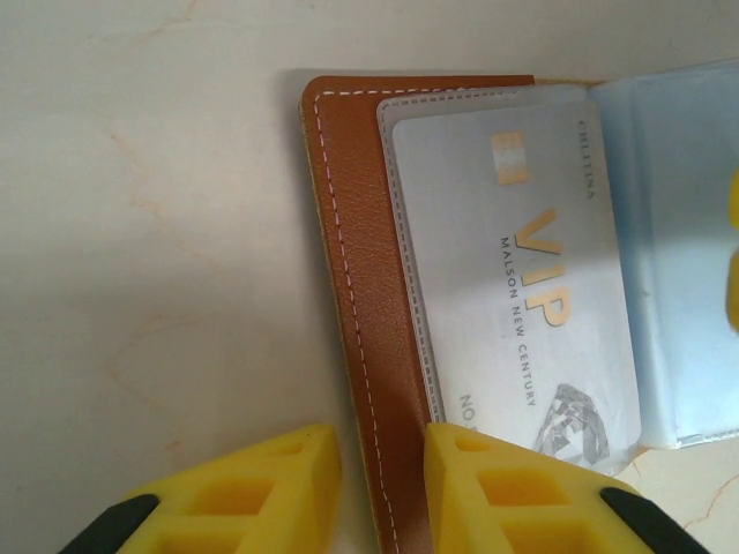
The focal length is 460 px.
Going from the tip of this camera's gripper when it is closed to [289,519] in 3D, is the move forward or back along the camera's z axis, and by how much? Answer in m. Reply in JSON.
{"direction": "back", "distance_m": 0.036}

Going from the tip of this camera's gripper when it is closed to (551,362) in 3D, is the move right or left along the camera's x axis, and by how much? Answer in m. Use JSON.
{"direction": "right", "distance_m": 0.040}

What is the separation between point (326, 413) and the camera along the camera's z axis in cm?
9.2

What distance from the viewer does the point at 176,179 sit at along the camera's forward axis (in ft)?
0.263

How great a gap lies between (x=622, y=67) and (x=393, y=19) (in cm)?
7.2

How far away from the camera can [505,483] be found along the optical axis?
0.070 m

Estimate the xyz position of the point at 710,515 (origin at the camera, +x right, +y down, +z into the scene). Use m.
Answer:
(0.108, 0.076, 0.143)

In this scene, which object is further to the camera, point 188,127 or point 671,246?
point 671,246

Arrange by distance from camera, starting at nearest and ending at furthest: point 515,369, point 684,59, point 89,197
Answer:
point 89,197 → point 515,369 → point 684,59

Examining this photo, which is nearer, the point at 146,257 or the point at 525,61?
the point at 146,257

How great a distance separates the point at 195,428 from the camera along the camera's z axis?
82mm

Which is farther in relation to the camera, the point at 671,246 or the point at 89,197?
the point at 671,246

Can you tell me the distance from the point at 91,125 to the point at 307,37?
4.3 centimetres

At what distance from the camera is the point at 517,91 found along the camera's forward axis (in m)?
0.103

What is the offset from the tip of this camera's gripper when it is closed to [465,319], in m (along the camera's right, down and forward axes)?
(0.018, -0.026, 0.001)

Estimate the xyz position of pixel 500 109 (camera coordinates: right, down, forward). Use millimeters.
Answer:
(28, -36, 98)

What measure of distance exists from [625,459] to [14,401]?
0.133 meters

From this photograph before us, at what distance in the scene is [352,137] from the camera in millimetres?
87

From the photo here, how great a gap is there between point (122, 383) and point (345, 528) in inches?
2.08

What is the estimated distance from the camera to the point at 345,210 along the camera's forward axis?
86mm

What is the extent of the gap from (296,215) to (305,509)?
0.170 feet

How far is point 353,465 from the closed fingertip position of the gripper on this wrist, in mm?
7

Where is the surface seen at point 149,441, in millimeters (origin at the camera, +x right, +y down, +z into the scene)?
(-39, 29, 79)

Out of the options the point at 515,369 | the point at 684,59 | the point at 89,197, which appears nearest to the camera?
the point at 89,197

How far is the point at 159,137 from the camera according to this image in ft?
0.259

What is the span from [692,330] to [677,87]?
0.061 metres

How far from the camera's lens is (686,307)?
11.4 centimetres
